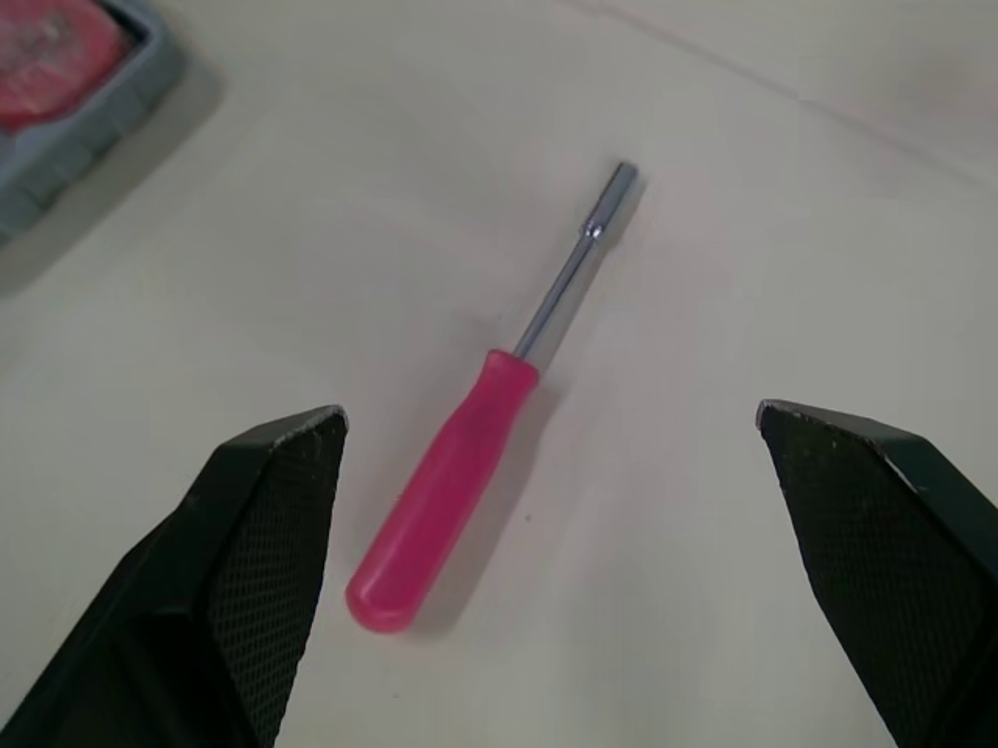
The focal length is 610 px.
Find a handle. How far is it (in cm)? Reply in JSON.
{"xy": [399, 568], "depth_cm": 15.9}
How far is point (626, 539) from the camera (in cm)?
17.4
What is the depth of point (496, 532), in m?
0.176
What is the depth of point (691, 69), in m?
0.241
